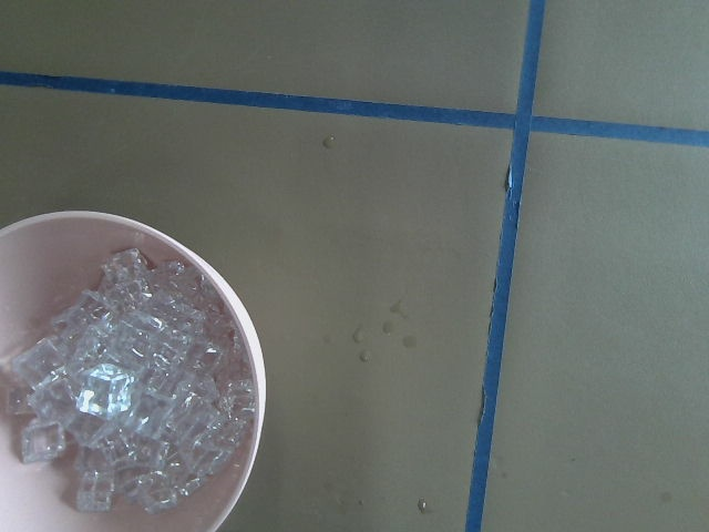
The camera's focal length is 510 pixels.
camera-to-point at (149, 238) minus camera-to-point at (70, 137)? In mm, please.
-86
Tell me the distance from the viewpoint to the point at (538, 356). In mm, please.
345
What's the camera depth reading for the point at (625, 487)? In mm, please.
342
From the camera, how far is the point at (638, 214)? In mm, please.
338
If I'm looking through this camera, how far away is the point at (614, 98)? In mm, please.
339
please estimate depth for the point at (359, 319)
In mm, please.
355
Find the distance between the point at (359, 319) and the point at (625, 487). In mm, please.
210
